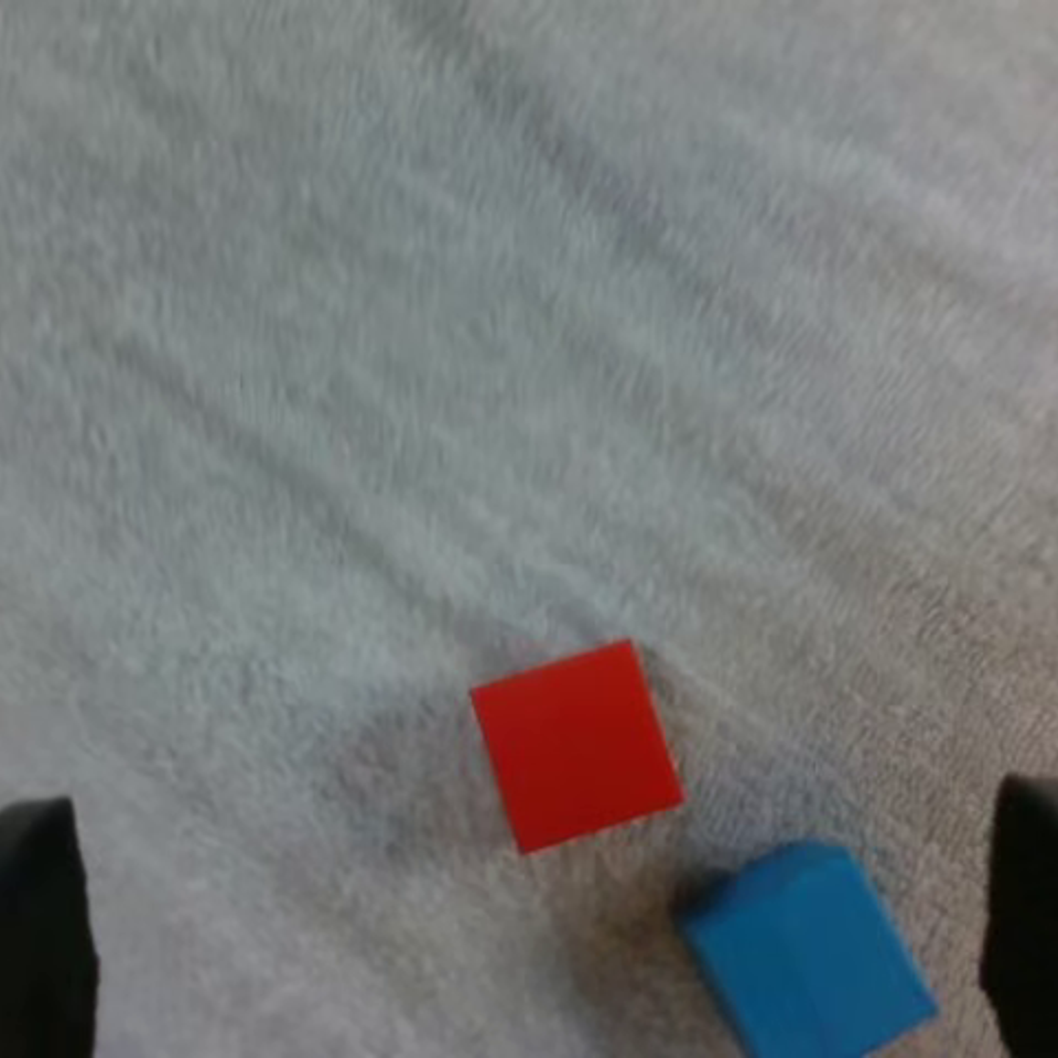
With columns numbered from the right edge, is the column shift that would bring the blue cube at [810, 968] to the centre negative or positive? positive
Which direction, left or right as seen by the camera, moves the blue cube at [810, 968] horizontally farther from the red cube at [574, 737]? right
Turn the image a quarter turn anticlockwise: which of the blue cube at [810, 968] or the red cube at [574, 737] is then nearer the right-hand edge? the blue cube
If the photo is trimmed a little at a time from the bottom, which of the red cube at [574, 737] or the blue cube at [810, 968] gets cut off first? the blue cube
